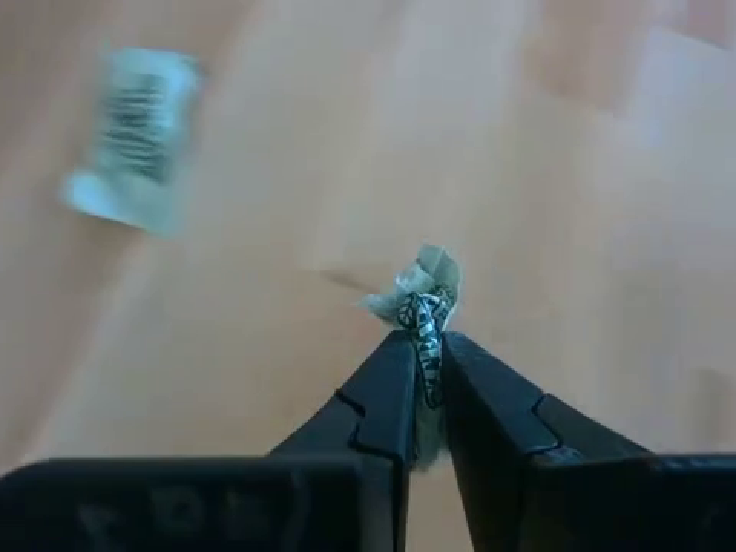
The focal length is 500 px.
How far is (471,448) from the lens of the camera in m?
0.083

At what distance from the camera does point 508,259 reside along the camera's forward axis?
157 mm

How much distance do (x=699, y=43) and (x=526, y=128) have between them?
8.8cm

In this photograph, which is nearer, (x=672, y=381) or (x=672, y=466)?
(x=672, y=466)

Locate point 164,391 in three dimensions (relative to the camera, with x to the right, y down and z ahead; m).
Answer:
(-0.055, 0.031, 0.137)

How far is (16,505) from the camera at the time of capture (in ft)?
0.117

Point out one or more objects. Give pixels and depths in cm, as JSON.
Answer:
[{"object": "paper", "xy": [431, 284], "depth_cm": 12.8}]

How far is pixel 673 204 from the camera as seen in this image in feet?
0.554

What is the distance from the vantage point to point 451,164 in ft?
0.538

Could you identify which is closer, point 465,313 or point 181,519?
point 181,519

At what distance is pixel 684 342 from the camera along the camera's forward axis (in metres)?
0.156

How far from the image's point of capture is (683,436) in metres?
0.148

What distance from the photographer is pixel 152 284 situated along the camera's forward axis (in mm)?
144

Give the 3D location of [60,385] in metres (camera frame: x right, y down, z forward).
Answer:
(-0.081, 0.029, 0.135)

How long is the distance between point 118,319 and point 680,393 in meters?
0.169

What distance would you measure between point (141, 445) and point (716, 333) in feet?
0.582

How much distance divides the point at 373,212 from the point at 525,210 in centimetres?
5.0

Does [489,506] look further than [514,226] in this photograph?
No
